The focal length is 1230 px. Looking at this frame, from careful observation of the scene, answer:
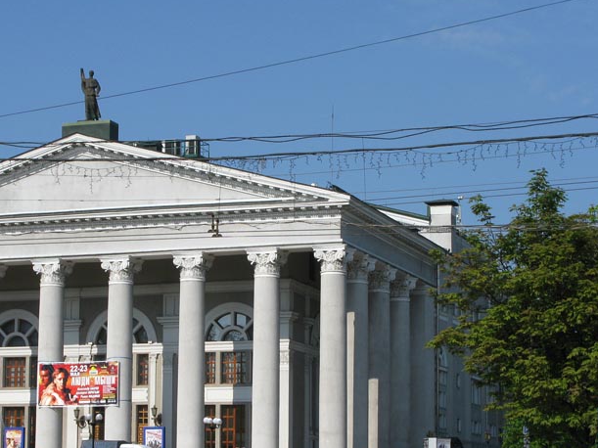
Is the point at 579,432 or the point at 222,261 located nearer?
the point at 579,432

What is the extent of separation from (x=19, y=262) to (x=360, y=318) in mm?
18549

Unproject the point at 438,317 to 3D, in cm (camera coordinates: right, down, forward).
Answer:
(846, 567, 7530)

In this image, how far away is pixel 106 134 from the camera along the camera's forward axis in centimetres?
6432

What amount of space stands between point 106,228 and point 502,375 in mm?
40436

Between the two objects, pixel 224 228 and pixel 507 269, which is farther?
pixel 224 228

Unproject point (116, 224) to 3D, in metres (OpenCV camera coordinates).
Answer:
(-9.42, 0.02, 63.56)

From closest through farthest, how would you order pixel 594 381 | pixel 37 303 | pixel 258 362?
pixel 594 381, pixel 258 362, pixel 37 303

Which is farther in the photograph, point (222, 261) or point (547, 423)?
point (222, 261)

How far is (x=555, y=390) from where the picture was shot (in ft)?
80.6

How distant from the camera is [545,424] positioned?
24915 mm

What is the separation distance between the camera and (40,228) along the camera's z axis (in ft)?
213

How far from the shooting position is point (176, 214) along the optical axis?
204 ft

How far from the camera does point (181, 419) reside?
195 feet

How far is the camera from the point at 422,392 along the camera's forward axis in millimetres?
68667

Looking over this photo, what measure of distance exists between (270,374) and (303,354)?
9733 mm

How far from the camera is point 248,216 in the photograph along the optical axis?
60.8 metres

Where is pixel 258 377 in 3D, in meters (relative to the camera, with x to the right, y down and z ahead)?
(-1.90, 7.26, 58.36)

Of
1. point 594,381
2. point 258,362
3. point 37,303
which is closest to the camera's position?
point 594,381

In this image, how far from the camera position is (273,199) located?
6032cm

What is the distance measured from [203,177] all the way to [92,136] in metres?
6.49

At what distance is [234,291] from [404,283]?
9.38 m

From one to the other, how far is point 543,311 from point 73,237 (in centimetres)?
4259
